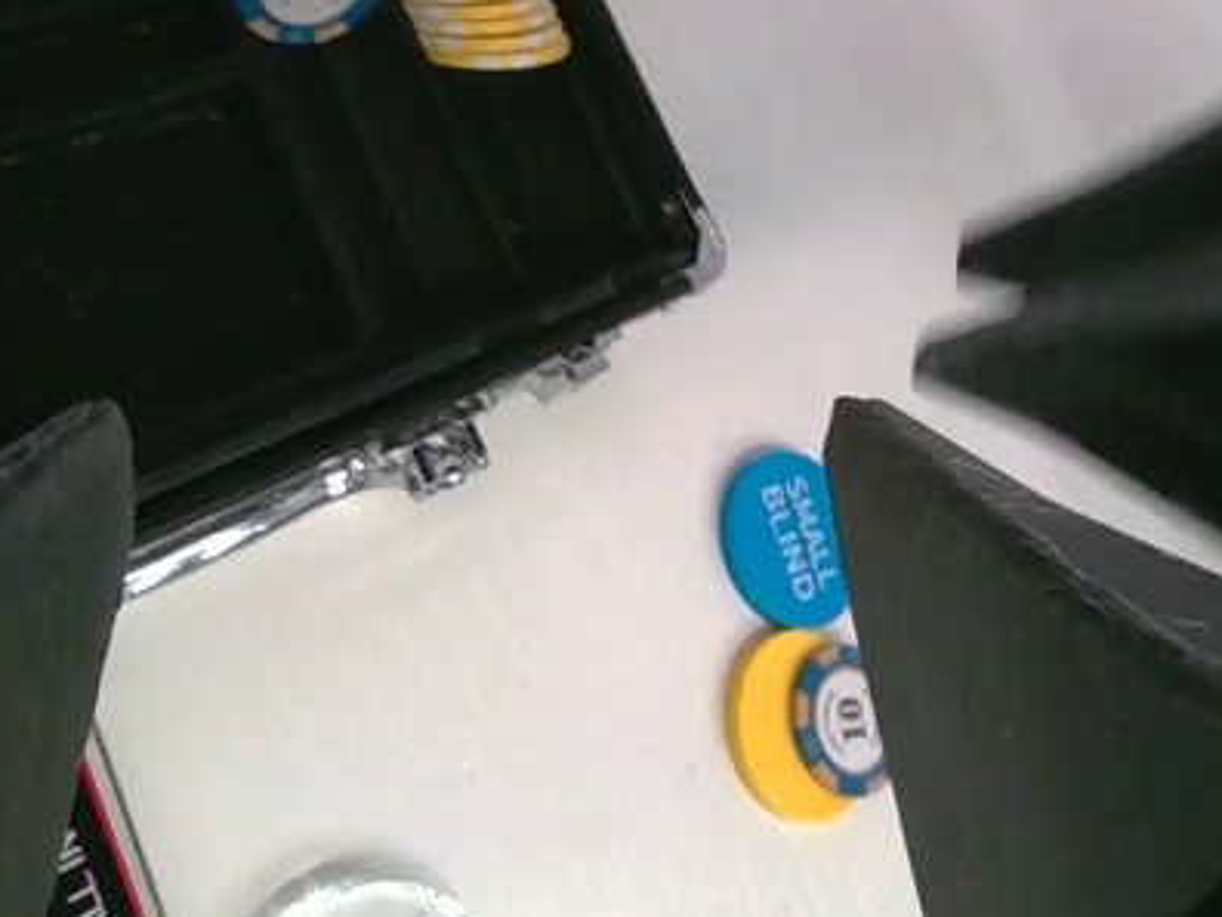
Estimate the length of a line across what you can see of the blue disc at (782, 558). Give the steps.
True span ≈ 4.7 cm
Edge pixels: (765, 456), (794, 626)
Span in pixels = √((794 - 765)² + (626 - 456)²) = 172 px
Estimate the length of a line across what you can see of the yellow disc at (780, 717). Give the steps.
True span ≈ 4.8 cm
Edge pixels: (768, 632), (796, 819)
Span in pixels = √((796 - 768)² + (819 - 632)²) = 189 px
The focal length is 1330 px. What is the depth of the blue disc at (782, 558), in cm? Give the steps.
Distance = focal length · true span / span in pixels = 1330 · 4.7 / 172 = 36.3 cm
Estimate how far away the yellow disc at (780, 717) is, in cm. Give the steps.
Distance = focal length · true span / span in pixels = 1330 · 4.8 / 189 = 33.8 cm
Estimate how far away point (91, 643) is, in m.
0.133
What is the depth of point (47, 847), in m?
0.120
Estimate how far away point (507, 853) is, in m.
0.304
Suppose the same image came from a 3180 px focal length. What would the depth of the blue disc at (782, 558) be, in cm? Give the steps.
Distance = focal length · true span / span in pixels = 3180 · 4.7 / 172 = 86.9 cm
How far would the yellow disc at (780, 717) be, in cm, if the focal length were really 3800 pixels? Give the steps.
Distance = focal length · true span / span in pixels = 3800 · 4.8 / 189 = 96.5 cm
